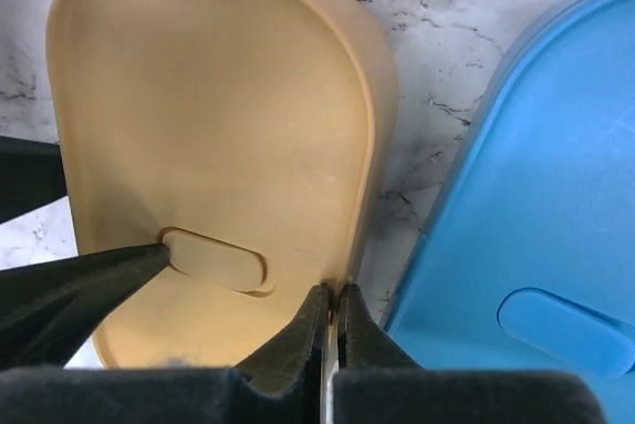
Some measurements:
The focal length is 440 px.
- Looking at this frame, how far are the fingertips from the lid at 227,100?
- Roughly 7.2 cm.
